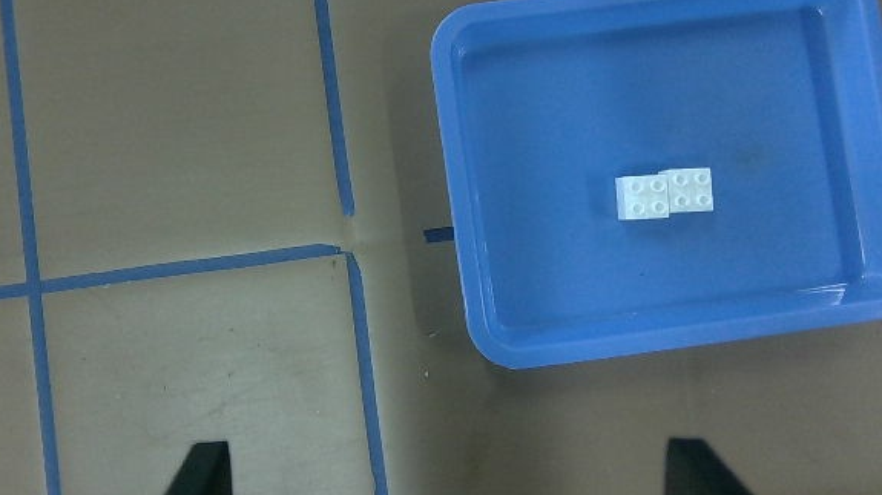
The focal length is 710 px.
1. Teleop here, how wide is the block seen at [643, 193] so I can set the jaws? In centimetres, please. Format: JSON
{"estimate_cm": 3.7}
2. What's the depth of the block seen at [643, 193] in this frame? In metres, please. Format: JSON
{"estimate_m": 0.520}
